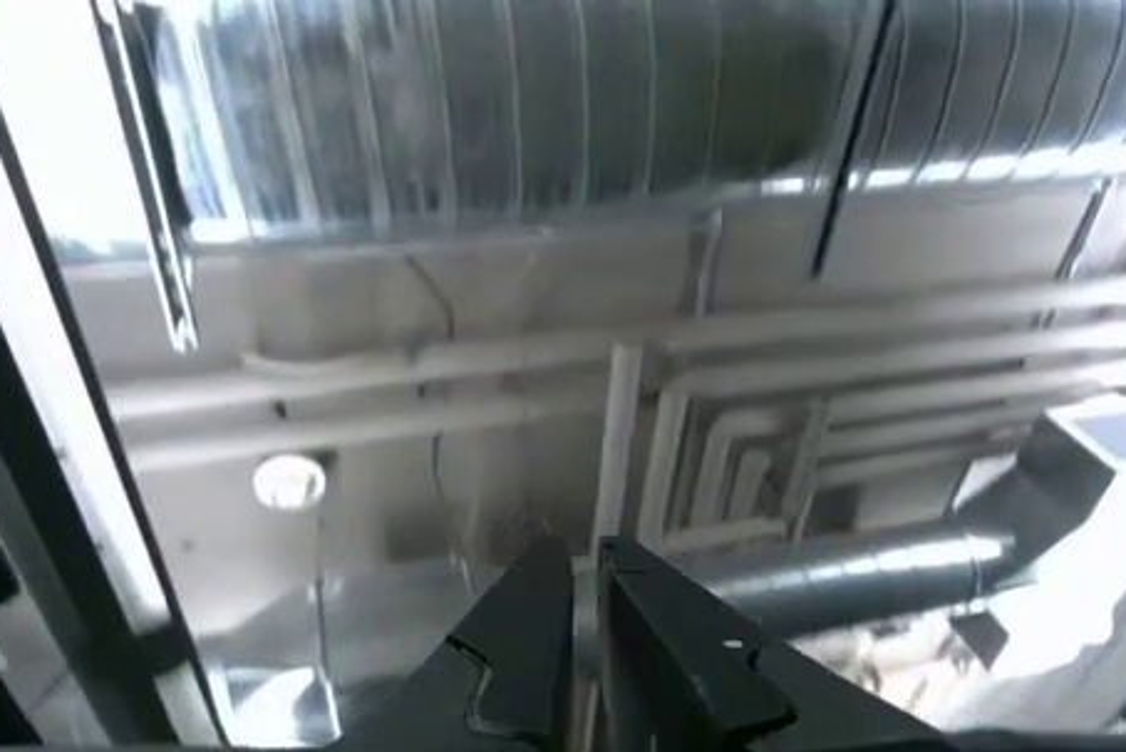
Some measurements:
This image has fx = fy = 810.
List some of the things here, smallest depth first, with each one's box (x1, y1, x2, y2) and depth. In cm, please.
white pipe: [590, 345, 642, 556], 139.5 cm
round white ceiling lamp: [253, 454, 327, 511], 140.4 cm
white pipe: [724, 449, 771, 519], 163.5 cm
white pipe: [779, 400, 831, 529], 169.3 cm
white pipe: [665, 516, 786, 556], 173.9 cm

